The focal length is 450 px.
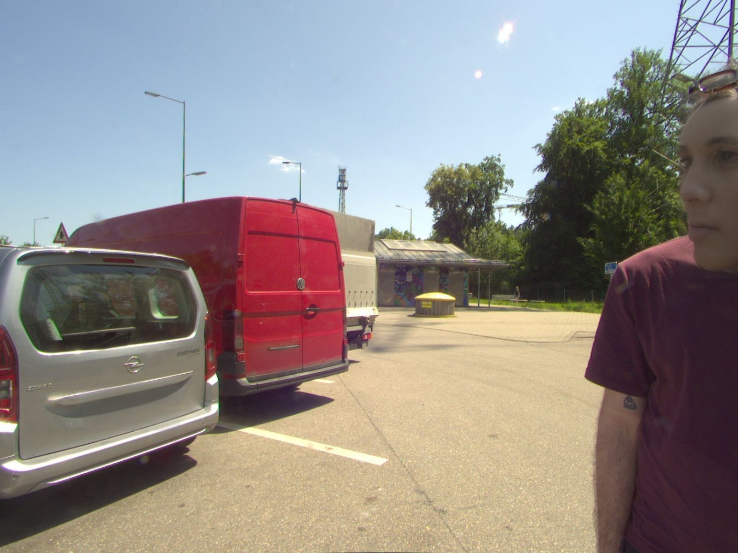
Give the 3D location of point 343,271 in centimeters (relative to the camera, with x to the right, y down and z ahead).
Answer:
(-35, -7, 631)

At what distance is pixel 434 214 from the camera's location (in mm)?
68117

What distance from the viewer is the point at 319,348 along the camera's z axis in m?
5.75

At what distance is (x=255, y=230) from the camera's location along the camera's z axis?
510cm

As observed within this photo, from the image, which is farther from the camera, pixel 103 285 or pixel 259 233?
pixel 259 233

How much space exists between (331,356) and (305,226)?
167cm

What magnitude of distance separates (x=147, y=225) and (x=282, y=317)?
2.41 meters

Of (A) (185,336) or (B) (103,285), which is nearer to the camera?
(B) (103,285)

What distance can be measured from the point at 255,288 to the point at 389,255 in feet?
78.3

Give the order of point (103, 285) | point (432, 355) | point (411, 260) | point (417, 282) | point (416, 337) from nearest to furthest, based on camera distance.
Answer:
point (103, 285)
point (432, 355)
point (416, 337)
point (411, 260)
point (417, 282)

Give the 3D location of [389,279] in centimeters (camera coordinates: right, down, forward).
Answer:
(133, 20, 2922)

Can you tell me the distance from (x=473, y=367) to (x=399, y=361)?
5.01ft

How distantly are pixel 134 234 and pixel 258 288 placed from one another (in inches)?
94.6

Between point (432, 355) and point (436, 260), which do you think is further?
point (436, 260)

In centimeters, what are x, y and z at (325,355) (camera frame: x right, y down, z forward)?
(-56, 99, 586)

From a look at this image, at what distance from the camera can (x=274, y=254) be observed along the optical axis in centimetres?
528

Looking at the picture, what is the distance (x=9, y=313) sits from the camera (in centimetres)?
278

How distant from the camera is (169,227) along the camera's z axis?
5.79 meters

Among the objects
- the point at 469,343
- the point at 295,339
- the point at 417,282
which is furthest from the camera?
the point at 417,282

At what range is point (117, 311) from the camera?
10.6ft

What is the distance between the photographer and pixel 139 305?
422cm

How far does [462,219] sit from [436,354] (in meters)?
57.5

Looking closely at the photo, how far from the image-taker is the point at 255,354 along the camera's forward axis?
16.2 ft
